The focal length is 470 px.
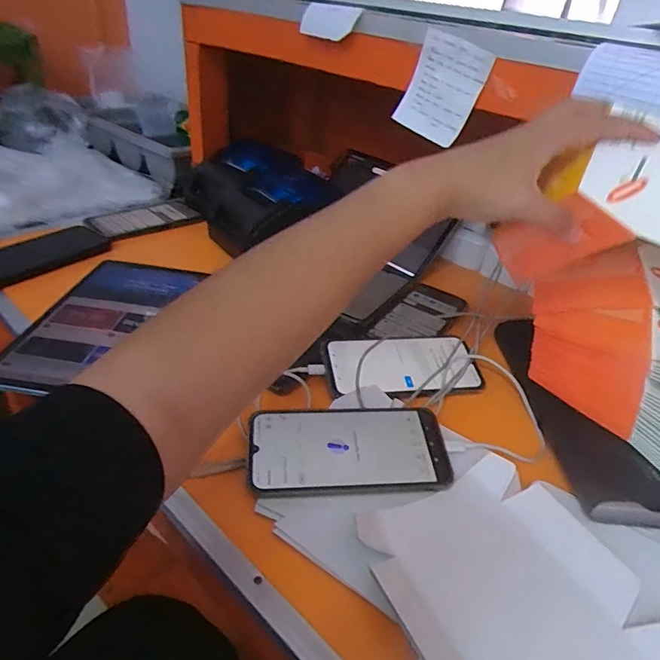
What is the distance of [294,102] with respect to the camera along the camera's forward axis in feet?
2.934

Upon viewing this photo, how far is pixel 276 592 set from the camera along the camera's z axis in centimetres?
31.8

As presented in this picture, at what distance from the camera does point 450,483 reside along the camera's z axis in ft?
1.265

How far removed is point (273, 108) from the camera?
0.868 meters

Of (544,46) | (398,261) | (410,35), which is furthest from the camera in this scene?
(398,261)

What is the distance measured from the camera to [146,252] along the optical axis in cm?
65.1

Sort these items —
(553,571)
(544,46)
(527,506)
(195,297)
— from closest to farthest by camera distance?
1. (195,297)
2. (553,571)
3. (527,506)
4. (544,46)

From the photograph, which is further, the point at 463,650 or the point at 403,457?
the point at 403,457

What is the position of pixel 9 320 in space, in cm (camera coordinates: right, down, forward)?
(-42.3, -1.2, 61.4)

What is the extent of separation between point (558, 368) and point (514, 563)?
19.1 cm

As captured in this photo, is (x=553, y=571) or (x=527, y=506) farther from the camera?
(x=527, y=506)

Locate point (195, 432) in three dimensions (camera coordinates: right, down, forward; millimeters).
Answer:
(-74, 56, 255)

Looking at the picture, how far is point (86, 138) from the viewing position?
35.18 inches

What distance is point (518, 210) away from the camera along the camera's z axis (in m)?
0.313

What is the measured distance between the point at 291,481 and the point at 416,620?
130 mm

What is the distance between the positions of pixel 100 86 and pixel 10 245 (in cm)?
65.5

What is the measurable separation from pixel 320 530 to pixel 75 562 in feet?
0.604

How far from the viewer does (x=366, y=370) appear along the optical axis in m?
0.477

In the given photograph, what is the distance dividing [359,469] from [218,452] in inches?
4.65

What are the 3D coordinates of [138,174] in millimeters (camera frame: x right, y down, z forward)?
(-369, -299, 895)

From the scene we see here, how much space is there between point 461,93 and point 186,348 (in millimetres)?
400

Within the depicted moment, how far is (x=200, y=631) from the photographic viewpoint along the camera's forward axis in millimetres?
521

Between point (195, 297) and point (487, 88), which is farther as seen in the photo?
point (487, 88)
